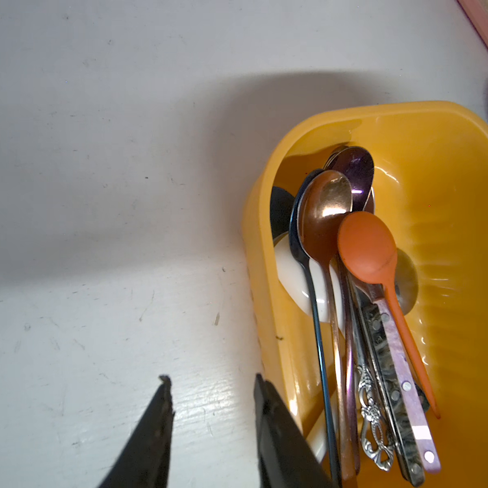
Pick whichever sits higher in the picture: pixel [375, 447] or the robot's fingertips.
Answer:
the robot's fingertips
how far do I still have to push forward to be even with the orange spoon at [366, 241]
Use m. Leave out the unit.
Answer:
0.092
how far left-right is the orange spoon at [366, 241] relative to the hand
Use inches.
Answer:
3.8 to the right
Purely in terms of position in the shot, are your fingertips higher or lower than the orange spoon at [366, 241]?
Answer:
lower
